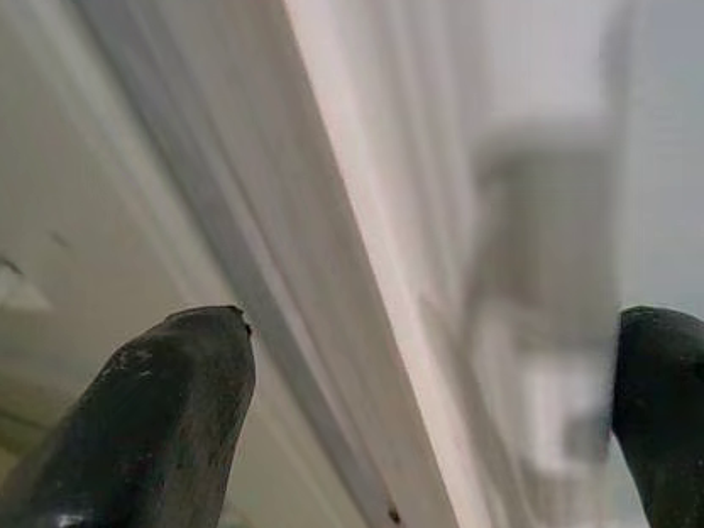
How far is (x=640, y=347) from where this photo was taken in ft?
0.280

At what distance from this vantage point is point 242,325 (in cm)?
9.9

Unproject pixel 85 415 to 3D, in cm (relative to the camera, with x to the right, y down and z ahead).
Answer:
(-2.6, 1.5, 6.7)

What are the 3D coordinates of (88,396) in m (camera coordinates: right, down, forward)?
(-0.027, 0.014, 0.073)

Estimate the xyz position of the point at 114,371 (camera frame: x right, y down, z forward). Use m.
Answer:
(-0.026, 0.012, 0.077)

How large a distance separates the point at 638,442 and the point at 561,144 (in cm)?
3.8

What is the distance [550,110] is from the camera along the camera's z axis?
7.9cm

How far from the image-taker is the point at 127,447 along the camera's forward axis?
0.209 feet

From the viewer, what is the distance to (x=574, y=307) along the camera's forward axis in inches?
3.43

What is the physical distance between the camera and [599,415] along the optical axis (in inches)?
4.09

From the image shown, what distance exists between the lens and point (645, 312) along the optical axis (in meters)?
0.084

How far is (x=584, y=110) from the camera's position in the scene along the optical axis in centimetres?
7.9

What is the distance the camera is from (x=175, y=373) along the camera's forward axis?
75 mm
